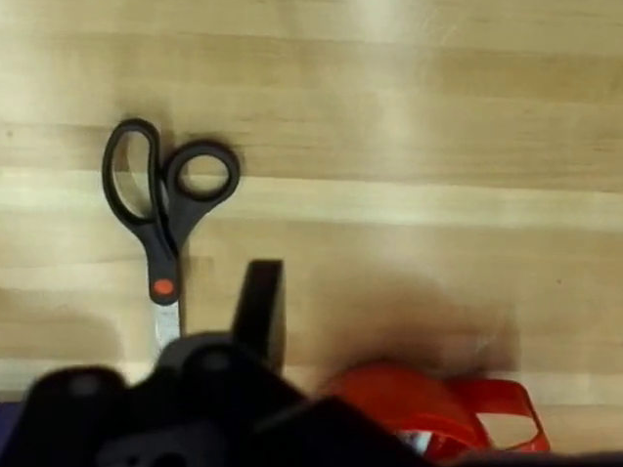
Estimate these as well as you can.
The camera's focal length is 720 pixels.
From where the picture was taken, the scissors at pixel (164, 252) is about 0.409 metres away.
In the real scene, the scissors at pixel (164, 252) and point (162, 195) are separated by 0.032 metres, point to point.
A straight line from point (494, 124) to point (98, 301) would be 0.256 metres long.
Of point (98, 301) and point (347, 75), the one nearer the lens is point (347, 75).
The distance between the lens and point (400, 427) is 0.394 metres.
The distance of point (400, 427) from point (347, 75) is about 0.193 metres.
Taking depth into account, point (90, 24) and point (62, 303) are 0.172 metres apart.
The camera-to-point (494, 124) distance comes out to 0.384 metres.
